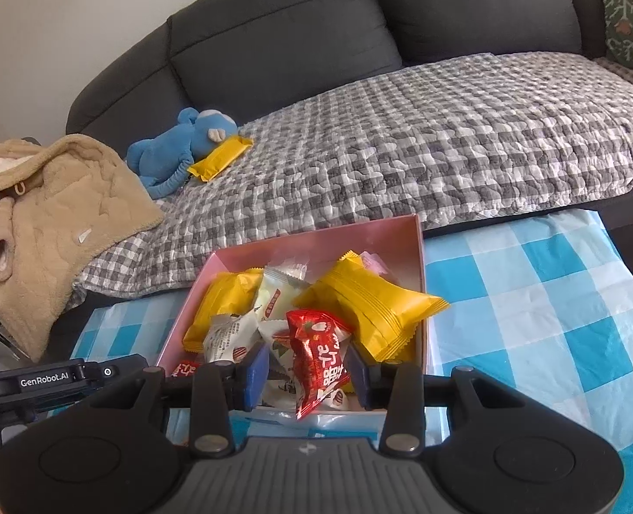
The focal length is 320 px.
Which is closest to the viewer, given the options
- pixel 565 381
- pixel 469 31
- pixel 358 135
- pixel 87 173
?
pixel 565 381

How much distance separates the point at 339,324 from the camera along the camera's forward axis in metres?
0.212

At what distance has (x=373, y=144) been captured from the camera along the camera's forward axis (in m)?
0.379

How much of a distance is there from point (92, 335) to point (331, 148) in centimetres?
48.6

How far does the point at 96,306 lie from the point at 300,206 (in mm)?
445

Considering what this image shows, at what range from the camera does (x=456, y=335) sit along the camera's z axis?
0.244 metres

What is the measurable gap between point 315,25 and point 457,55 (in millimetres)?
352

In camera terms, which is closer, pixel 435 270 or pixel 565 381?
pixel 565 381

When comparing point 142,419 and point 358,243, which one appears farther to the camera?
point 358,243

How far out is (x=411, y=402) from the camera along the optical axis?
0.230ft

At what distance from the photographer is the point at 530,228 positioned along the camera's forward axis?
295 millimetres

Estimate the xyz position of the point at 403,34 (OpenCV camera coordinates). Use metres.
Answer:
(0.221, -0.559, 0.649)

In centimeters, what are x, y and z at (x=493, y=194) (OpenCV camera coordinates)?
(19.0, -6.9, 30.7)

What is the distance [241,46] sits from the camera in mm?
690

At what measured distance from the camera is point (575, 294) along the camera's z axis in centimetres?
21.9

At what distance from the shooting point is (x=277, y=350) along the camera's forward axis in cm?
23.1

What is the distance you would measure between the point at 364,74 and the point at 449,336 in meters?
0.670

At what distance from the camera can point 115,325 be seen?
17.37 inches

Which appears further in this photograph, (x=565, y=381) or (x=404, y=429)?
(x=565, y=381)

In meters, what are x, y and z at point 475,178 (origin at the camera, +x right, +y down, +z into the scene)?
(0.172, -0.086, 0.314)

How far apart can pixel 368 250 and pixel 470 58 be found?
605 millimetres

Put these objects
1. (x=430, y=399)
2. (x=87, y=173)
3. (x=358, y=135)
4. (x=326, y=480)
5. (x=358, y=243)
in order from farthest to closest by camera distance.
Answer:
(x=87, y=173)
(x=358, y=135)
(x=358, y=243)
(x=430, y=399)
(x=326, y=480)

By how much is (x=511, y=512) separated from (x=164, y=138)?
79.4cm
